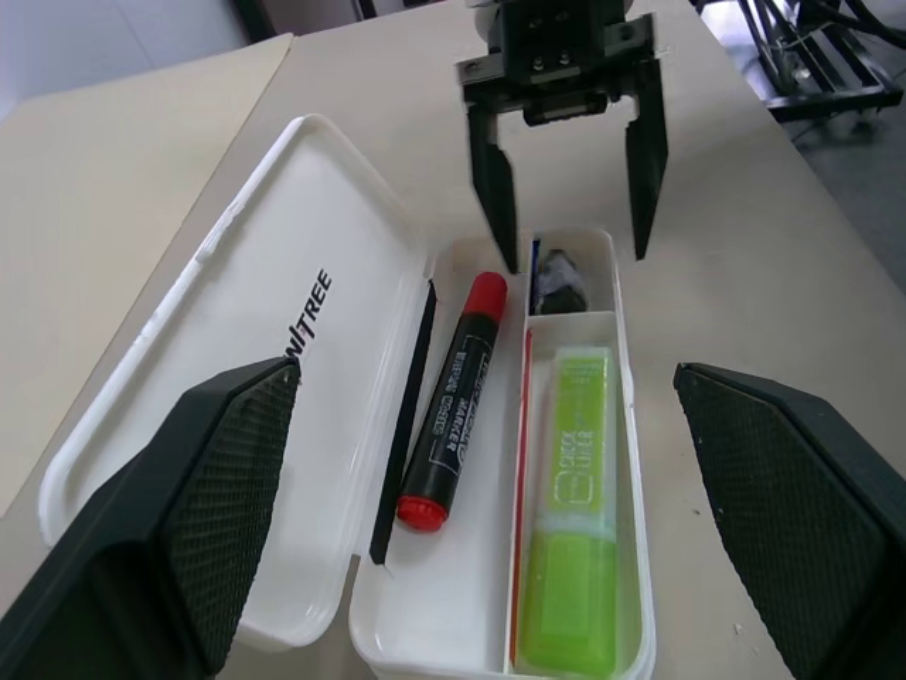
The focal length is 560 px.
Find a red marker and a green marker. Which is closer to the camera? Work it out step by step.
Red marker: pixel (453, 404), depth ~ 21.4 cm
Green marker: pixel (569, 527), depth ~ 17.3 cm
Depths: 17.3 < 21.4
Closer: green marker
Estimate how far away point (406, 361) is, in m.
0.23
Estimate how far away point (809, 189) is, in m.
0.28
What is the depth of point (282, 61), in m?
0.60
